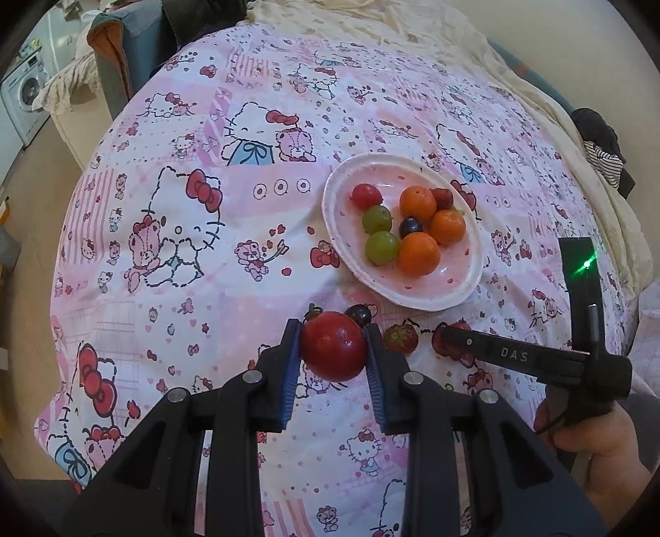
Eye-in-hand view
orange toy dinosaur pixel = No orange toy dinosaur in view
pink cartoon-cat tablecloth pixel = column 173, row 256
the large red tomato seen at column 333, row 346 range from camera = 0.10 m
